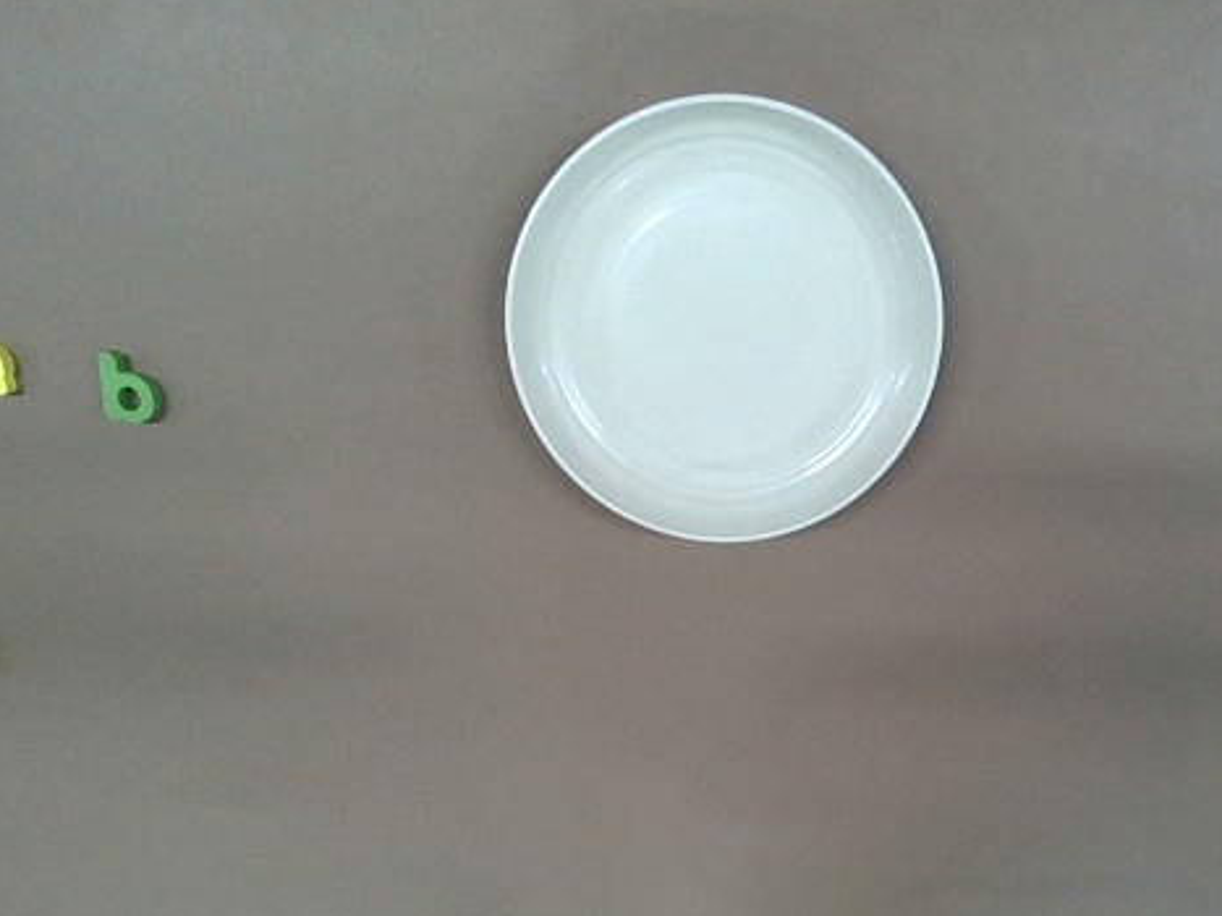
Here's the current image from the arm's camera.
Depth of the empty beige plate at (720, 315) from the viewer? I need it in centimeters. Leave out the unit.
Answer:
47.2
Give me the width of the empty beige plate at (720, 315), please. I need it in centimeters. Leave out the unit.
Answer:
19.8
